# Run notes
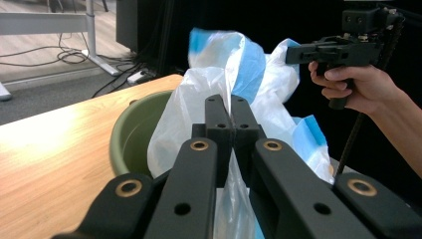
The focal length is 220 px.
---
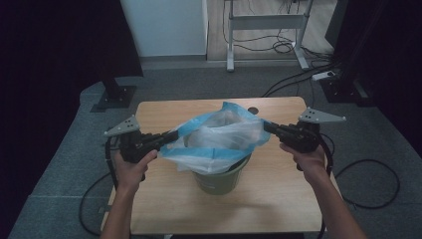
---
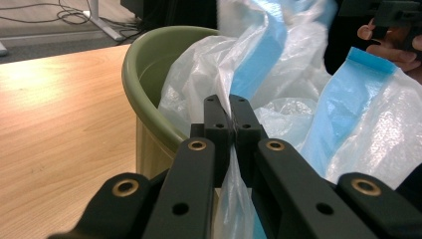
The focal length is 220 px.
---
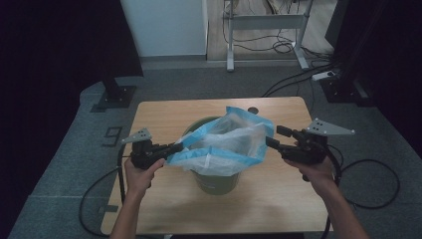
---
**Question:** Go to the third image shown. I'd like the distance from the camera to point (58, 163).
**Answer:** ~11.2 inches

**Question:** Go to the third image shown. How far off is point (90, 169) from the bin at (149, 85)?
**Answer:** ~6.3 inches

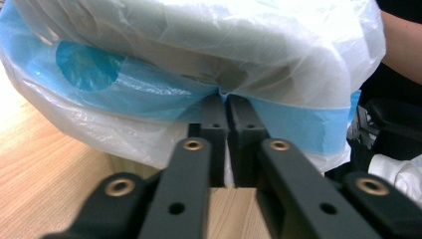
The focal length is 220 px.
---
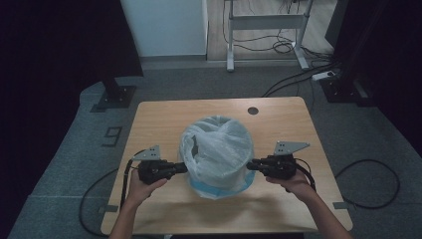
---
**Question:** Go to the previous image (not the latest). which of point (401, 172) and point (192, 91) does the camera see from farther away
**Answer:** point (401, 172)

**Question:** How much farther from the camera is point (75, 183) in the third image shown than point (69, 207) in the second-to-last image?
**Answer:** 2.9 inches

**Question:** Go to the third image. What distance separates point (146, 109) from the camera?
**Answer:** ~5.2 inches

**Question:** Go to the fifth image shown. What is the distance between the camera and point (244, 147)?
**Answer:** ~3.3 inches

